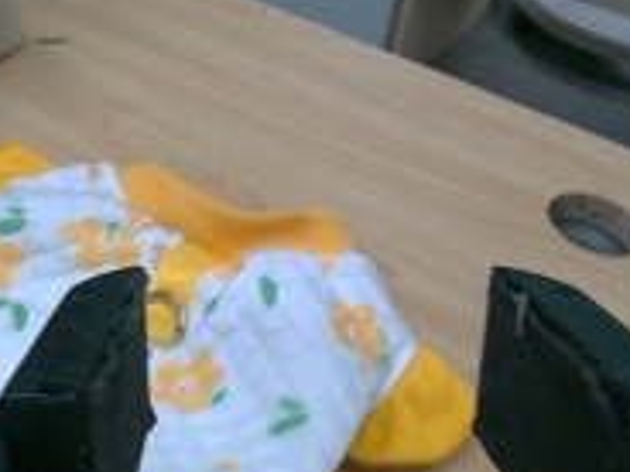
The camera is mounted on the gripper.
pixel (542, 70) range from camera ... 1730 millimeters
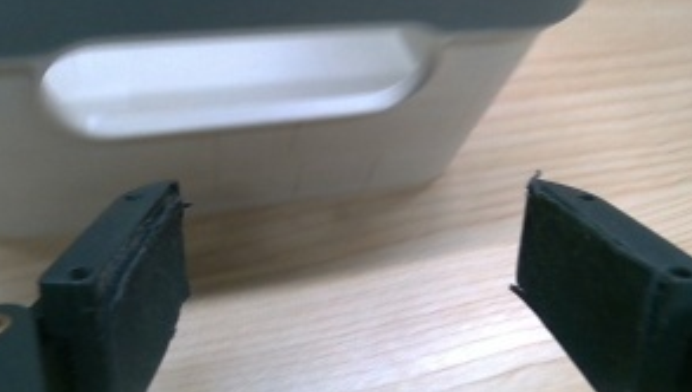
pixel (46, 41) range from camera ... 101 millimeters
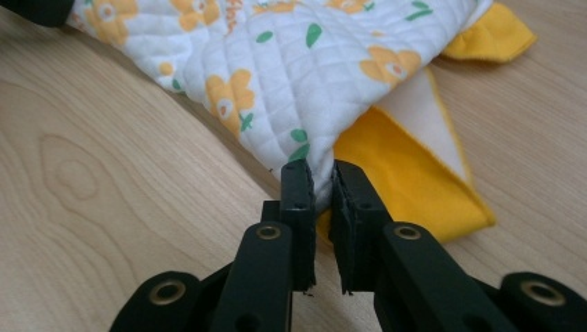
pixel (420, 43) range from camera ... 120 millimeters
